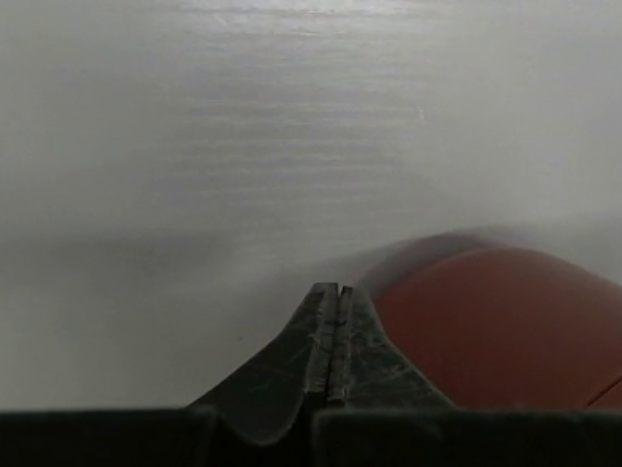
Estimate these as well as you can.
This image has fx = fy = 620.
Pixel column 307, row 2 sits 17.0 cm from the camera.
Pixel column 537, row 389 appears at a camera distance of 14.8 cm.
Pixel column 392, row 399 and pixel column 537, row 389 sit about 8.4 cm from each other.
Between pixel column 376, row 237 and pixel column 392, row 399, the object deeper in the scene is pixel column 376, row 237.
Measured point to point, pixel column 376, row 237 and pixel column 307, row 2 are 7.7 cm apart.
